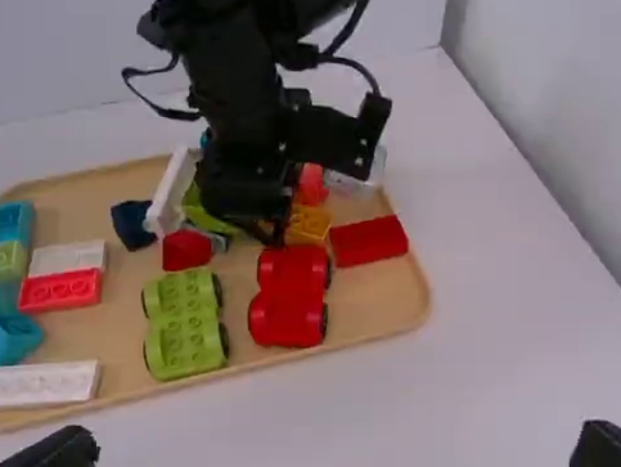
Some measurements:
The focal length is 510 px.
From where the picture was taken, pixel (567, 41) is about 48 centimetres away.
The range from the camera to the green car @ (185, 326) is 40 centimetres.
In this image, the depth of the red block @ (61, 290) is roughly 44 centimetres.
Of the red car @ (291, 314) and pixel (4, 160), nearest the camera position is the red car @ (291, 314).
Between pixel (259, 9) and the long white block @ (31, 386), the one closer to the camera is pixel (259, 9).
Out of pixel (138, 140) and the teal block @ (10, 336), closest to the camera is the teal block @ (10, 336).
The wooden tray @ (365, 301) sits 43 centimetres from the camera.
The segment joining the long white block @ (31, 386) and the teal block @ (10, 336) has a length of 4 centimetres.
